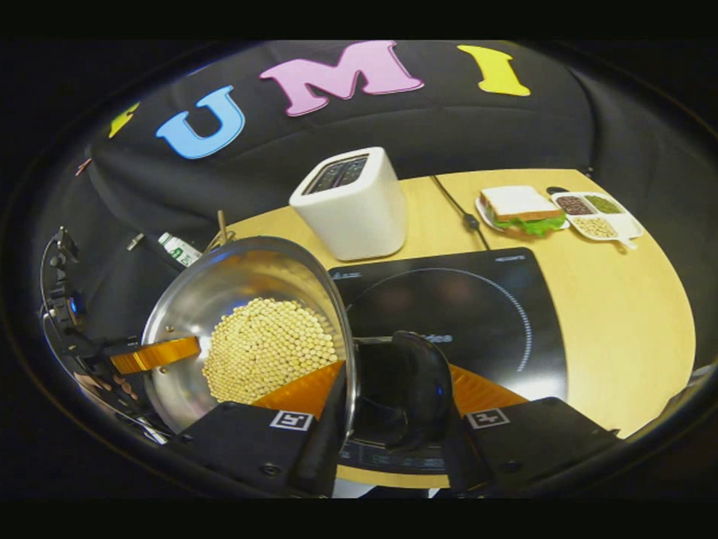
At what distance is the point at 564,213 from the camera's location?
0.20m

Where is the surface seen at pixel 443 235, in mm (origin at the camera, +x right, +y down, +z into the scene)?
(122, -59, 315)

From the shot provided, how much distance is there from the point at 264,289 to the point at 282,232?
31.5cm

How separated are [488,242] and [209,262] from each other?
355 millimetres

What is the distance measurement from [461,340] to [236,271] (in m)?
0.24

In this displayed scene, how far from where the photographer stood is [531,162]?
1.457 ft

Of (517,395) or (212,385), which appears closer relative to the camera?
(517,395)

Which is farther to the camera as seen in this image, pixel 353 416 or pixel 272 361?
pixel 272 361

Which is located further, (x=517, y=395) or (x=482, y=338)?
(x=482, y=338)

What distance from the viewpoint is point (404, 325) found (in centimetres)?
20.9

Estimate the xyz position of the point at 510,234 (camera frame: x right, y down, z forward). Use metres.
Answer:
(0.211, -0.062, 0.263)

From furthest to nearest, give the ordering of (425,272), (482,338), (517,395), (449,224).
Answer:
(449,224), (425,272), (482,338), (517,395)

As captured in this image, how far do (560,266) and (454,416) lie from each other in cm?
26.8

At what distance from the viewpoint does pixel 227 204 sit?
2.383 feet

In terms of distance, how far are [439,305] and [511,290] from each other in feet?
0.26

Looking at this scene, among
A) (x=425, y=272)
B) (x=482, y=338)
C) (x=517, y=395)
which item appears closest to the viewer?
(x=517, y=395)

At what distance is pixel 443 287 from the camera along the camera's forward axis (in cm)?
21.9

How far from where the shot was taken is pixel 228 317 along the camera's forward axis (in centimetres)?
23.3

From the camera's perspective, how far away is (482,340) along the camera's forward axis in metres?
0.17

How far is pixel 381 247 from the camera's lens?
0.32 metres

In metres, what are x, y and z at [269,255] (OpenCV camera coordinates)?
(-0.083, -0.016, 0.198)

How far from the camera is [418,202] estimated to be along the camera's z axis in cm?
39.2

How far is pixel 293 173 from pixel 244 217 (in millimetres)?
316
